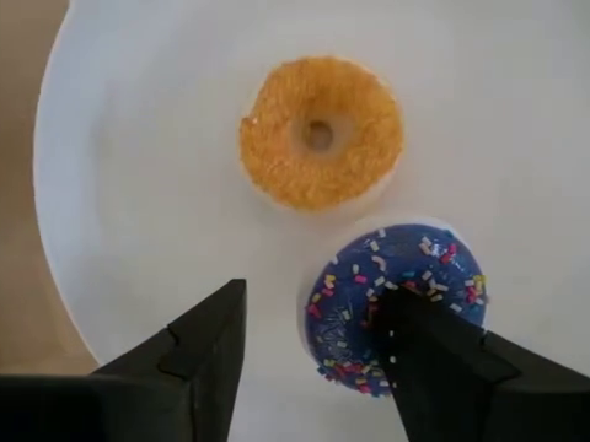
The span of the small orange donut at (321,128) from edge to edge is 4.2 centimetres.
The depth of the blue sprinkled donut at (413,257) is 9.3 centimetres.
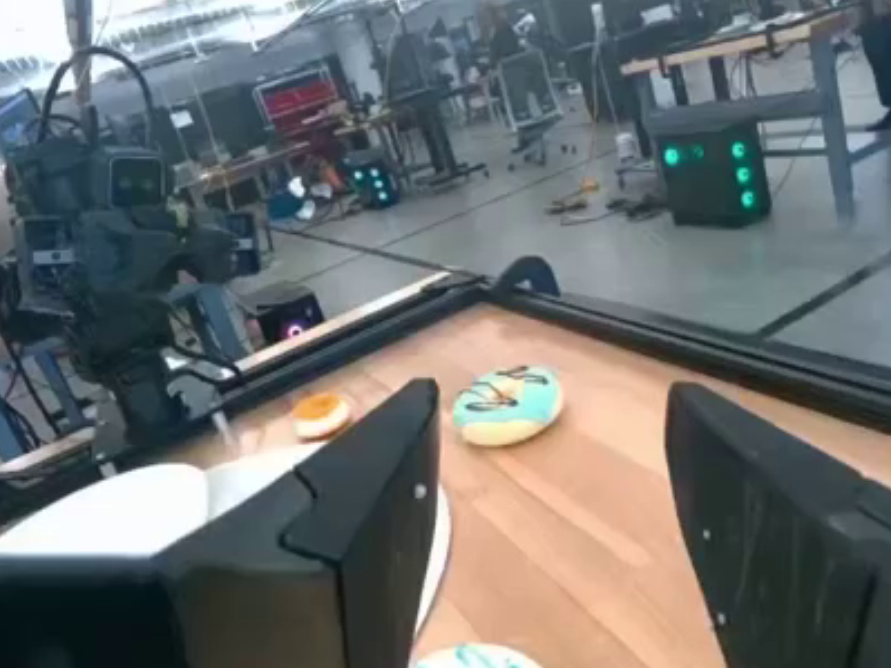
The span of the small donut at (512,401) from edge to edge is 8.1 centimetres.
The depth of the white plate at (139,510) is 56.6 centimetres.
